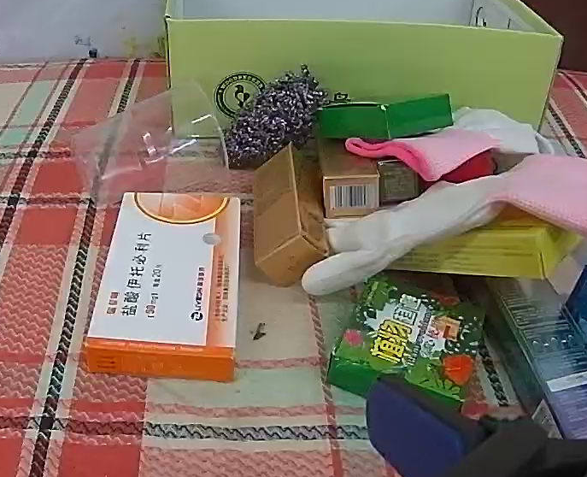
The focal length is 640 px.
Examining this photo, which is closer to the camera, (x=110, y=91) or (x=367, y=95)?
(x=367, y=95)

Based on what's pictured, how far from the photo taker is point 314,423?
0.263 metres

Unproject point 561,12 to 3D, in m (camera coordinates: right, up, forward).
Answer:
(0.280, 0.220, 0.573)

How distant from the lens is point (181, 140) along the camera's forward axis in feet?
1.396

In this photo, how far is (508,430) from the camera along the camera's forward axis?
3.75 inches

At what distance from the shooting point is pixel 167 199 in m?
0.345

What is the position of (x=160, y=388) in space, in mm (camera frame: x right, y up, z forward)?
(-58, -67, 271)

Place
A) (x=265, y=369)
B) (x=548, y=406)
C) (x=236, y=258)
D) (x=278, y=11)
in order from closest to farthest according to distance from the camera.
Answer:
(x=548, y=406)
(x=265, y=369)
(x=236, y=258)
(x=278, y=11)

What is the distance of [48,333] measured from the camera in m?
0.287

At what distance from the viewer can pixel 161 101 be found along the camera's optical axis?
0.443m

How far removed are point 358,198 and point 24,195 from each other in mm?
202

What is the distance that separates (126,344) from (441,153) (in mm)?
190

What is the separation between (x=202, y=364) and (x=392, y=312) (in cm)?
9.1

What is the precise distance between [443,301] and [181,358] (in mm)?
128

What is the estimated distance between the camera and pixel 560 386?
265mm

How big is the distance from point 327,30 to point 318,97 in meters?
0.045

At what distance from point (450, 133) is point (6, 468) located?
0.947 feet

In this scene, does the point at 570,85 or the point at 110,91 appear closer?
the point at 110,91

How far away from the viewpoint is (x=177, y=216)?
0.334 m

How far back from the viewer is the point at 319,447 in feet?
0.834

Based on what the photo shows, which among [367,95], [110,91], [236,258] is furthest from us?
[110,91]

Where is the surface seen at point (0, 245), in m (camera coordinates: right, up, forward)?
(-0.164, -0.005, 0.330)

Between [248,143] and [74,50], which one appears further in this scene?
[74,50]
